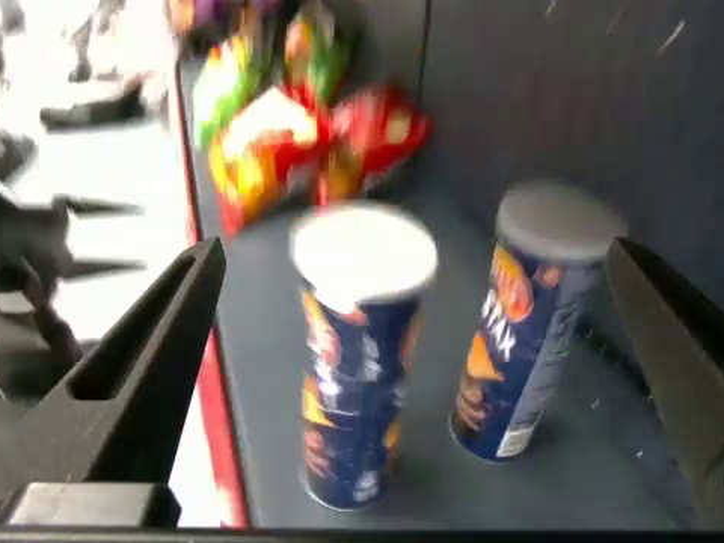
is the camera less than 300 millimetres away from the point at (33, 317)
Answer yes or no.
no
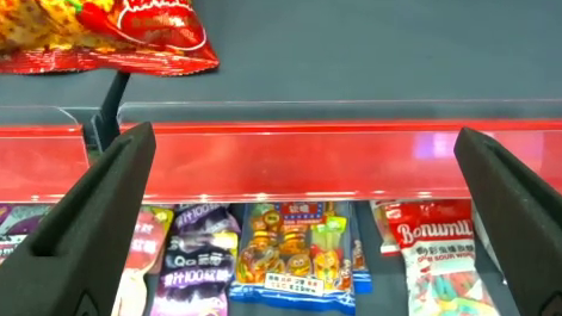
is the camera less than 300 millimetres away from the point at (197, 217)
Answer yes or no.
no
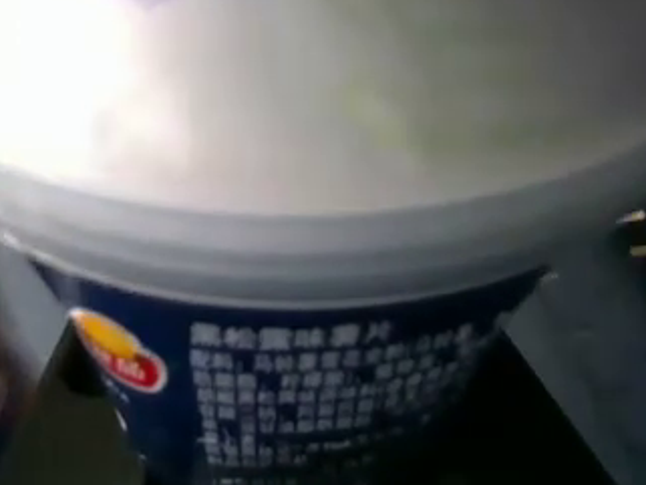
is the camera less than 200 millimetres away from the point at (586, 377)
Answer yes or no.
no
